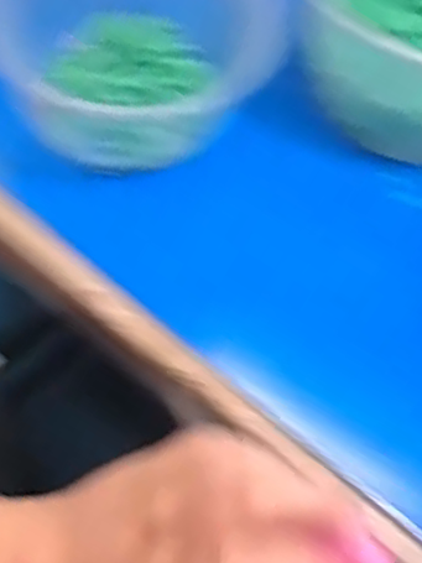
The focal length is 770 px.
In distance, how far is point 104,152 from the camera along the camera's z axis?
39.5cm

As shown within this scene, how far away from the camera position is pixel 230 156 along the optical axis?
16.71 inches

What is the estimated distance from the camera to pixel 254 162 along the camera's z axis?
1.398ft

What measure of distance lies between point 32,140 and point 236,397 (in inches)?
6.75

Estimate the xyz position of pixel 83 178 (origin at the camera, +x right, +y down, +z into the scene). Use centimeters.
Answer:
(-6.8, -5.2, 41.4)

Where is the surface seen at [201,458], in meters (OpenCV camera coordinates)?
(-0.004, 0.064, 0.272)

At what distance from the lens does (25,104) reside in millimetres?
390

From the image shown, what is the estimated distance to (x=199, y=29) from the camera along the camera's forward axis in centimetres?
43.9

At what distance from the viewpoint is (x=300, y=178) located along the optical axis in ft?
1.40

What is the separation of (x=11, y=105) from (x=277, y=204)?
0.481ft

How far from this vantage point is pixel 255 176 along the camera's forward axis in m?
0.43

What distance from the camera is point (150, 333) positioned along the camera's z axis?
0.35 metres

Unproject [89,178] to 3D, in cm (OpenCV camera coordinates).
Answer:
(-6.5, -5.2, 41.4)

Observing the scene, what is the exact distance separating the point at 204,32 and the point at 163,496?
0.27 metres

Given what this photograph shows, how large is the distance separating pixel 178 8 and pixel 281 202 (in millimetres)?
117

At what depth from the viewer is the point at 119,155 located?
39.6cm
